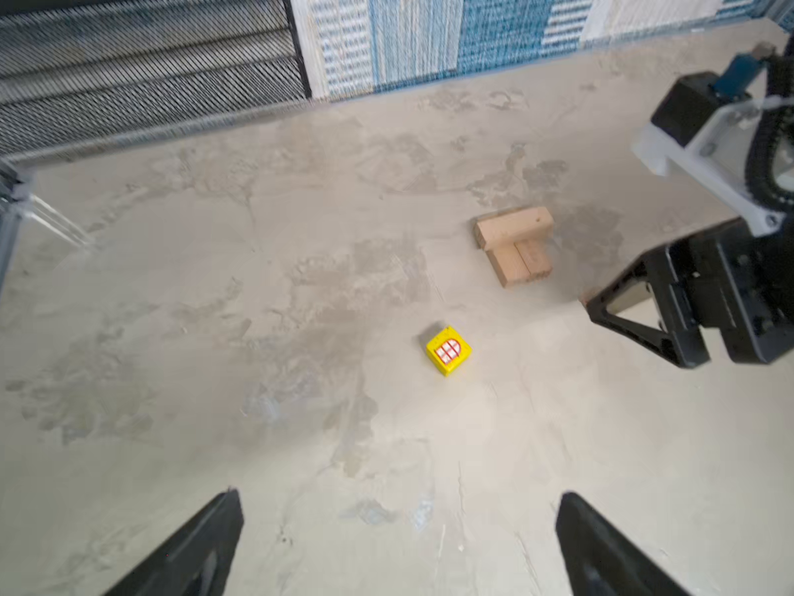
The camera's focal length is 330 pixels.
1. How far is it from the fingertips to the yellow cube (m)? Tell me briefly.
The yellow cube is 0.198 m away.
